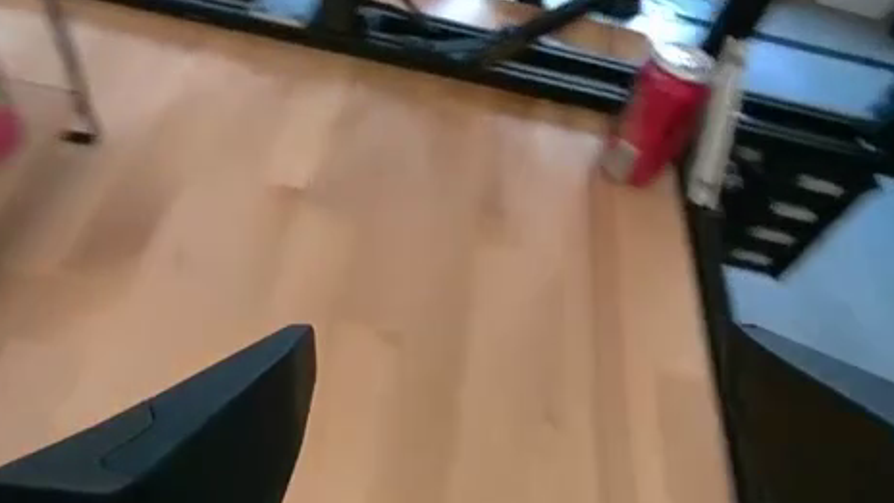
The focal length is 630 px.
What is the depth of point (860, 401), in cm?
7.5
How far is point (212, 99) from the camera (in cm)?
54.9
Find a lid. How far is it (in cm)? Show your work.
Location: (683, 58)
Edge pixels: (652, 50), (712, 70)
Apparent size = sqrt((712 - 652)**2 + (70 - 50)**2) = 63 px
Real size ~ 5.1 cm
Distance = focal length * real size / apparent size = 630 * 5.1 / 63 = 51.0 cm
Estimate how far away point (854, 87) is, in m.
2.523
